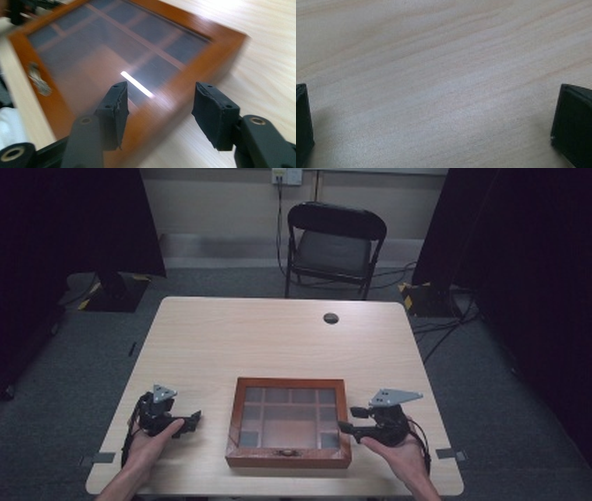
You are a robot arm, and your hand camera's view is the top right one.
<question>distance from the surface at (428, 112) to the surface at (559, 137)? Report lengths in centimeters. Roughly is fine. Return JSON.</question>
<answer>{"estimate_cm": 5}</answer>
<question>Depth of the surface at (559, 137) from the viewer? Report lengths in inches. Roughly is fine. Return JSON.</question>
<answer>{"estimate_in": 4}</answer>
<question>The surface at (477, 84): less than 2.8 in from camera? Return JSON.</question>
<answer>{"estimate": false}</answer>
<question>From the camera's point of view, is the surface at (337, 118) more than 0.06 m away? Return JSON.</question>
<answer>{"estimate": true}</answer>
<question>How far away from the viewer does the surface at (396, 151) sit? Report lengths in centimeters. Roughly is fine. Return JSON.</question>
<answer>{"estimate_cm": 9}</answer>
